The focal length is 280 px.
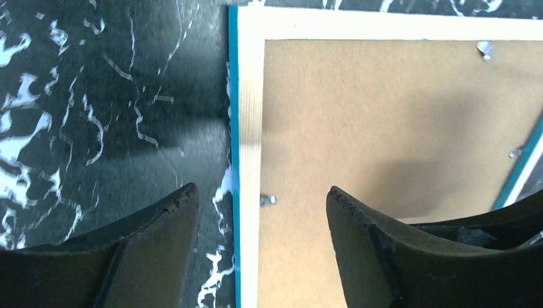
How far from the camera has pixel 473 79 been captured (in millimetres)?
224

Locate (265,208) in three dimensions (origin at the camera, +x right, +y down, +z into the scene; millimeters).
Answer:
(-1, 39, 209)

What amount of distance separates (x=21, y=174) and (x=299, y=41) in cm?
17.2

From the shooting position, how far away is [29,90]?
0.134 metres

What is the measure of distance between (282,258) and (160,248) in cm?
16.5

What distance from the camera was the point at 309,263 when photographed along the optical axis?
0.259 meters

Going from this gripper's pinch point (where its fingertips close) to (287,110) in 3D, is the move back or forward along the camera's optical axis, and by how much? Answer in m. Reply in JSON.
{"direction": "forward", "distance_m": 0.028}

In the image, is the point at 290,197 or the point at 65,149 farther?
the point at 290,197

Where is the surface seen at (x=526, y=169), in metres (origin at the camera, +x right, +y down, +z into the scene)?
(0.295, 0.015, 0.309)

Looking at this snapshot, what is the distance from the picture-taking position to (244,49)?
14.3 cm

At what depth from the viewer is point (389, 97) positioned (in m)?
0.202

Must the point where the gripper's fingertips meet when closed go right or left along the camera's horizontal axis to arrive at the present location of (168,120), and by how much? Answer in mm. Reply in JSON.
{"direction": "left", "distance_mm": 56}

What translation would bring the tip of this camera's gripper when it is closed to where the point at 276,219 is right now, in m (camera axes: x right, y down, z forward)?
(0.011, 0.031, 0.069)

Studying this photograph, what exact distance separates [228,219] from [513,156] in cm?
31.7

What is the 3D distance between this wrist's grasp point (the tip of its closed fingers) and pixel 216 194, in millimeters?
62

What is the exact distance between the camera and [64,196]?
0.535 ft

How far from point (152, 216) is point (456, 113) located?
25.3 cm

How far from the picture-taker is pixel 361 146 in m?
0.214

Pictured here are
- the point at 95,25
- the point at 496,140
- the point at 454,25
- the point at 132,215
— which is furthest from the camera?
the point at 496,140

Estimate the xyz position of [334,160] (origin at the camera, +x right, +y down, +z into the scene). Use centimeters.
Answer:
(5.2, 0.3, 21.1)

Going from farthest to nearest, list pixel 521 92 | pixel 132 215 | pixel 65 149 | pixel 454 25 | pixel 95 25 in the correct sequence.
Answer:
pixel 521 92 > pixel 454 25 > pixel 65 149 > pixel 95 25 > pixel 132 215

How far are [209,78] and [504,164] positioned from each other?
0.331 m

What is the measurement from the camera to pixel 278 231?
8.86 inches

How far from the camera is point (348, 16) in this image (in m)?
0.158

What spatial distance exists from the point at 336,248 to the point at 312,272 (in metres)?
0.152

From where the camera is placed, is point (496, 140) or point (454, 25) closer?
point (454, 25)

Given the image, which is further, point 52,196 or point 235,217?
point 235,217
